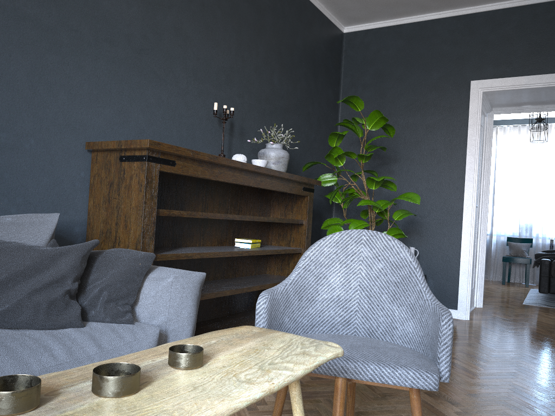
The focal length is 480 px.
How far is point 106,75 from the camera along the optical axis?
2.61m

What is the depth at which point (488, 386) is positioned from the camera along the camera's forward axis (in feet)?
8.53

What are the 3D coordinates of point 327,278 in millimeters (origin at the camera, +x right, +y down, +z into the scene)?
(194, 243, 1855)

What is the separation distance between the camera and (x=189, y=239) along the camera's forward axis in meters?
3.20

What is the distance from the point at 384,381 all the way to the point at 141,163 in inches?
60.0

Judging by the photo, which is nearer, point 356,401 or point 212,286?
point 356,401

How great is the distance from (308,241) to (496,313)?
246 centimetres

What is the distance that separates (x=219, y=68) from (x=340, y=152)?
1.19 m

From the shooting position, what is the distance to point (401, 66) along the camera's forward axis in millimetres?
4980

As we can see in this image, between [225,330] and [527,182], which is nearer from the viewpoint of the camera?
[225,330]

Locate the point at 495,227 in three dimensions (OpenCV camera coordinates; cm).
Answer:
(391, 21, 864)

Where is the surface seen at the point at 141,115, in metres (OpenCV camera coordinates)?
(-0.80, -0.59, 2.84)

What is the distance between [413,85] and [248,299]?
9.13 ft

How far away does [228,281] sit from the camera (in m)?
3.43

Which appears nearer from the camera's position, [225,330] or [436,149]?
[225,330]

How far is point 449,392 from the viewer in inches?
97.0

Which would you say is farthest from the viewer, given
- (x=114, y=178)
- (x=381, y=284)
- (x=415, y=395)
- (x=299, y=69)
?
(x=299, y=69)

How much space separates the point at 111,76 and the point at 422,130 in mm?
3240

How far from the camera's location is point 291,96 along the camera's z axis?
4.38m

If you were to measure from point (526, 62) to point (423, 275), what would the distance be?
359 cm

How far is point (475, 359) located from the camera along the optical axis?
3.13 metres

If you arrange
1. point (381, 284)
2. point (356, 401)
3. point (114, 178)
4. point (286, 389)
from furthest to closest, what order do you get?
point (114, 178) > point (356, 401) > point (381, 284) > point (286, 389)

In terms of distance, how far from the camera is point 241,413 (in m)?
2.03
